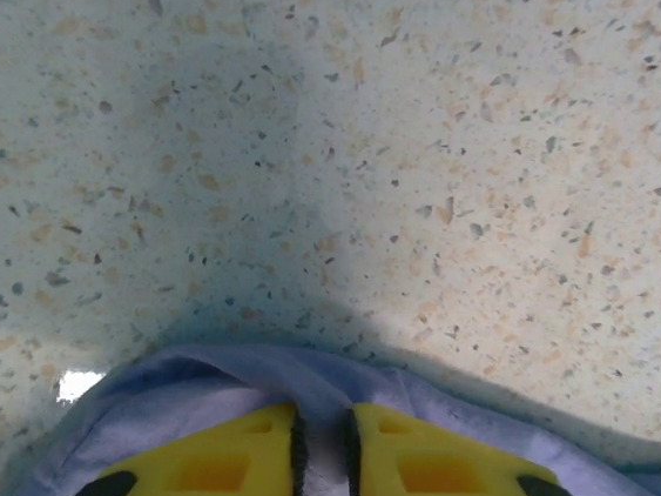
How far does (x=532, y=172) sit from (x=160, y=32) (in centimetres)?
8.6

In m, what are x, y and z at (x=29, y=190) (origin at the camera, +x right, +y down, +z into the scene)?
(-0.059, -0.011, 0.087)

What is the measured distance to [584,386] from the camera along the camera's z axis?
13.2 centimetres

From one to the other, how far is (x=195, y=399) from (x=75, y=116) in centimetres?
6.0

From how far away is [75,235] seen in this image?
3.60 inches

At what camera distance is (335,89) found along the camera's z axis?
9.5cm

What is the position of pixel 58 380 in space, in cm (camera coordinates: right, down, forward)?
(-6.1, 2.9, 9.9)

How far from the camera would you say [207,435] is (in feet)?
0.240

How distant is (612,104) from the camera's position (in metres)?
0.109

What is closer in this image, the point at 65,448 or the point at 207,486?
the point at 207,486

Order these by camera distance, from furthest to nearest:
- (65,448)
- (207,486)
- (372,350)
(372,350) → (65,448) → (207,486)

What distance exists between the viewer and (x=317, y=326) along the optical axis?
0.355 feet

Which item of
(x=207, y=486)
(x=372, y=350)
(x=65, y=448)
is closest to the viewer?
(x=207, y=486)

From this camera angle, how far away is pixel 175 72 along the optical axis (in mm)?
87

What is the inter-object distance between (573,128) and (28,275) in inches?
4.92

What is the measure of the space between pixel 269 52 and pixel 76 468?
92 millimetres

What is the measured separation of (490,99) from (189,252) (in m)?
0.074

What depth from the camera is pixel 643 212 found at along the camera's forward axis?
0.120 m

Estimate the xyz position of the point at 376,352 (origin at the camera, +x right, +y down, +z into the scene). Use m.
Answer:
(0.011, 0.026, 0.114)

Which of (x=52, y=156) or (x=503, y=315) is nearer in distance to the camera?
(x=52, y=156)

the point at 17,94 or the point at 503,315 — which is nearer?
the point at 17,94

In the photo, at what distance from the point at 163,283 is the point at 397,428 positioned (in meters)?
0.057

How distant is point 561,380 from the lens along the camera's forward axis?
0.424ft
